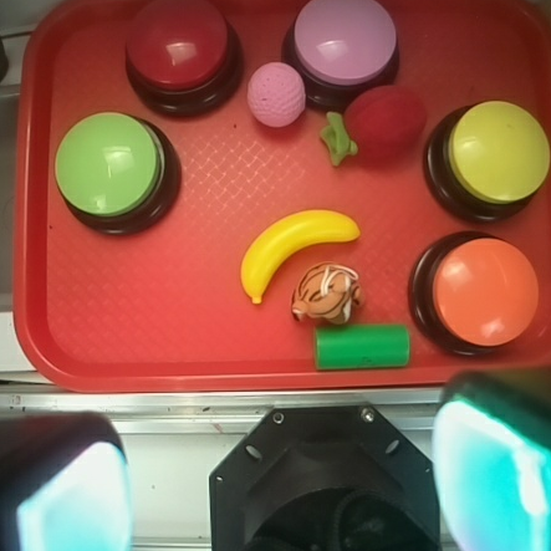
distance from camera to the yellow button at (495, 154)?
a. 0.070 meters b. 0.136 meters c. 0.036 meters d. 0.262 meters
d
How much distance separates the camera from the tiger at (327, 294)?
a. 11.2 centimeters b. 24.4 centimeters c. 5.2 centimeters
b
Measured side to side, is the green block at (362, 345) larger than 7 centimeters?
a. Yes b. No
b
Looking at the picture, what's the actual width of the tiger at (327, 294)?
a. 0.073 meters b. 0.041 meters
b
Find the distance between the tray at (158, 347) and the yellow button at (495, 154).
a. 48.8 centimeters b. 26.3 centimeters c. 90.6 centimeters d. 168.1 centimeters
b
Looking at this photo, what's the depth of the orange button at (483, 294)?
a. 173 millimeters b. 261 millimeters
b
